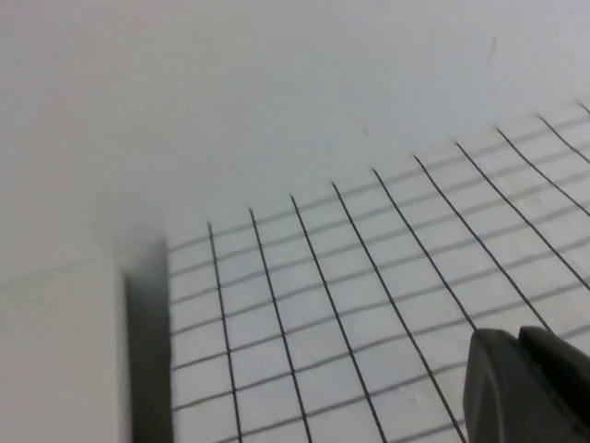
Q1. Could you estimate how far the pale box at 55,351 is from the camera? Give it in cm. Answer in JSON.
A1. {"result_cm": 52.8}

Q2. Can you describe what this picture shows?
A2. It shows a pale surface partly marked with a grid of dark lines, with a blurry pale block-like shape at the left and a dark gripper part at the lower right.

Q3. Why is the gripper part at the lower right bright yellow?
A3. It isn't bright yellow; the gripper part at the lower right is dark, close to black.

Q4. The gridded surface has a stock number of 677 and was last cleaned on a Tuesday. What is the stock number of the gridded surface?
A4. 677

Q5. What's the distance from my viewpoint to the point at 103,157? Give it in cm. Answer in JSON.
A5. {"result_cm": 54.9}

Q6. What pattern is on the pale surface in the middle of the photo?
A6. A grid of dark lines

